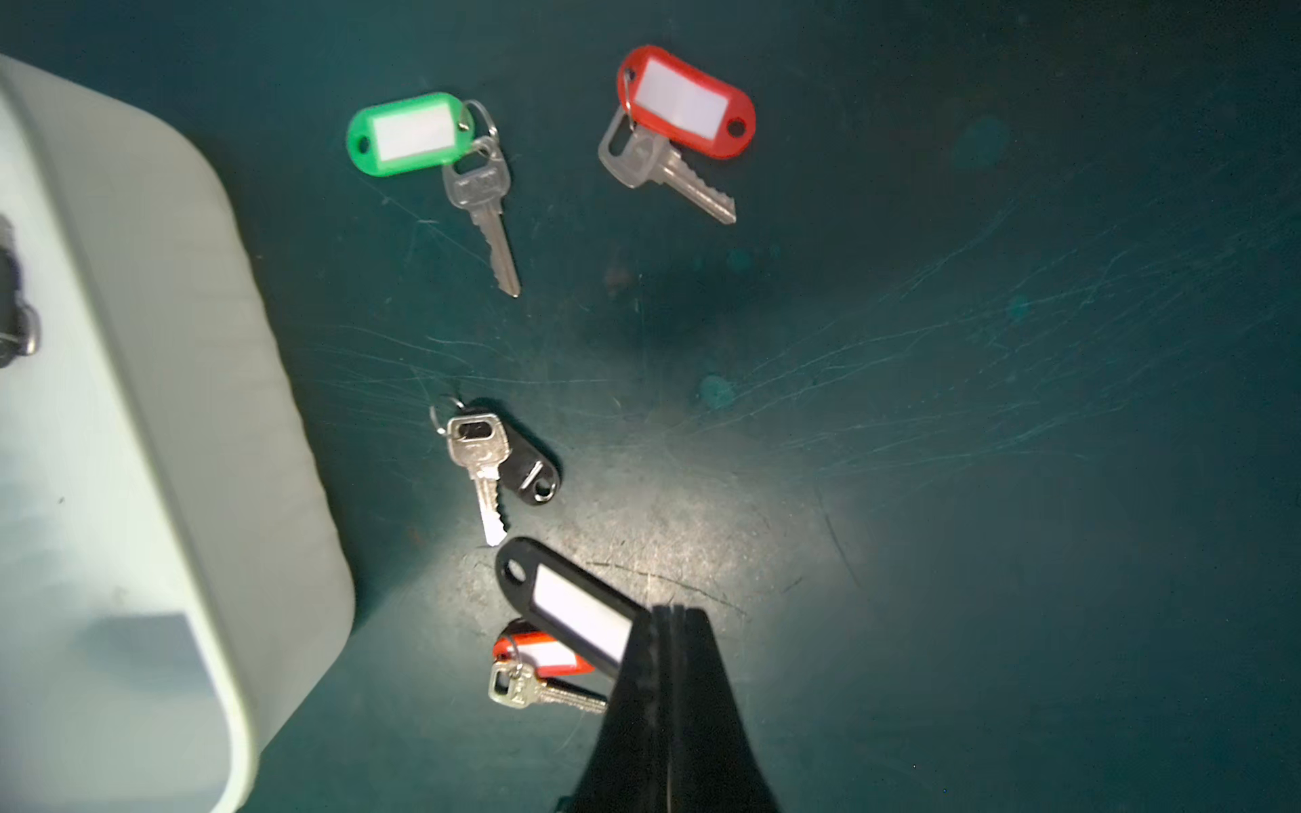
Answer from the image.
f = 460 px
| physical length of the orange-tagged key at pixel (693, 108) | 0.052 m |
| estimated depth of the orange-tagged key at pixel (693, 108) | 0.159 m |
